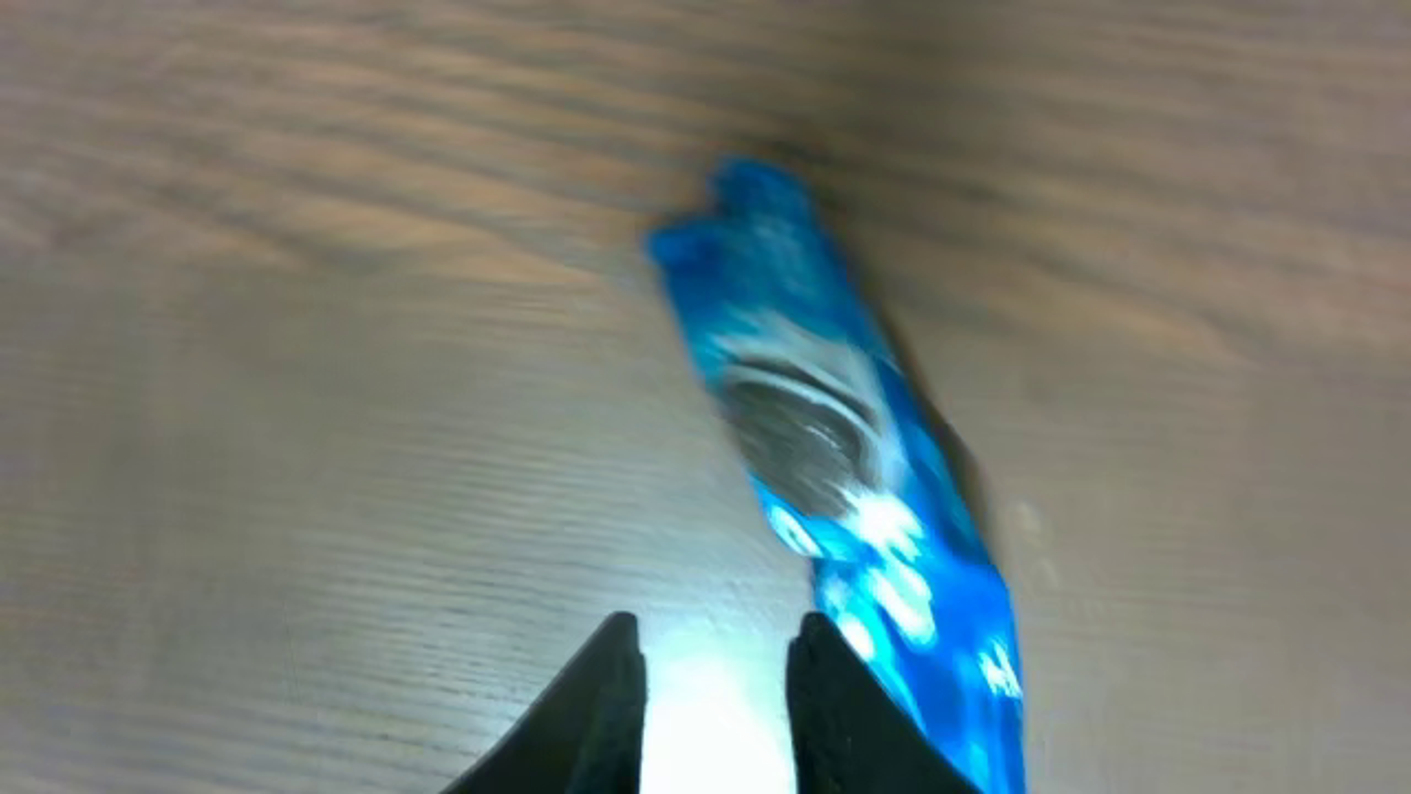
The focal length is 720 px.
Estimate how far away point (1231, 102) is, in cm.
19.8
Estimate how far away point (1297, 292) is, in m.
0.200
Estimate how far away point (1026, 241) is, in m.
0.201
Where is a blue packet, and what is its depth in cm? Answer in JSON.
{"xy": [790, 353], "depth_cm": 18.5}
